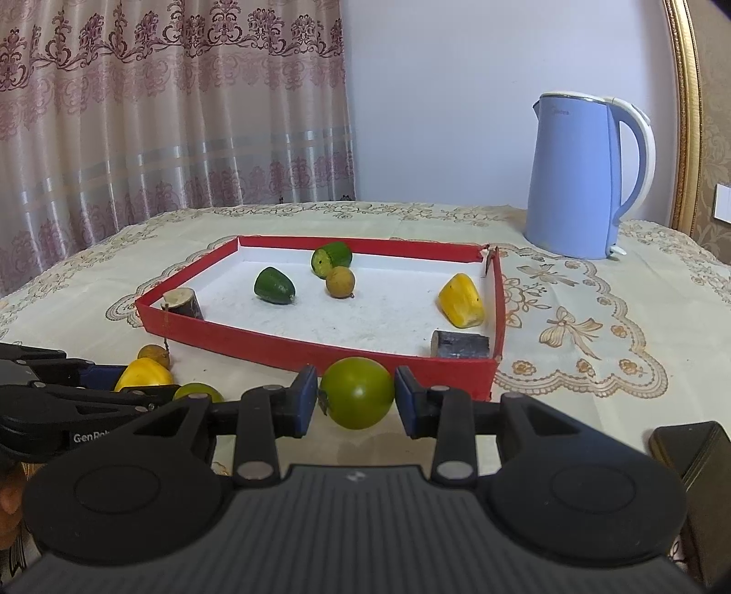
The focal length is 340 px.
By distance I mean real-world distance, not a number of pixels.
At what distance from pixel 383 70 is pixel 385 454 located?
4.498 ft

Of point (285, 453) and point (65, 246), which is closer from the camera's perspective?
point (285, 453)

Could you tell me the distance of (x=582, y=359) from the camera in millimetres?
220

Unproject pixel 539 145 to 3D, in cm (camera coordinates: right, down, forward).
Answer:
(26.9, -20.9, 41.1)

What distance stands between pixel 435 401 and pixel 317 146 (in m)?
1.378

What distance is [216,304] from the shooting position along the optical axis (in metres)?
0.335

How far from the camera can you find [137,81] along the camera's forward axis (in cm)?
75.6

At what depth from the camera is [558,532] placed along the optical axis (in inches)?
1.39

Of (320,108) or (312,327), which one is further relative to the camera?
(320,108)

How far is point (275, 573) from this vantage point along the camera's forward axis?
1.31 inches

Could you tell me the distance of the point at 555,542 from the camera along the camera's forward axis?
0.033 meters

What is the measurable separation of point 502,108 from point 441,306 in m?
1.023

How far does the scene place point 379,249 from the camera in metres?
0.379

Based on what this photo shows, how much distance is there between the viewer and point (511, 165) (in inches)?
41.30

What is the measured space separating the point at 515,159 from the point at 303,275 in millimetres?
999

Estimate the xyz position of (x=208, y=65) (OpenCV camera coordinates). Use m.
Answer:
(-0.492, -0.750, 0.883)

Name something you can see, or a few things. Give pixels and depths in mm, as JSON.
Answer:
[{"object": "green fruit", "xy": [357, 393], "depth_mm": 124}]
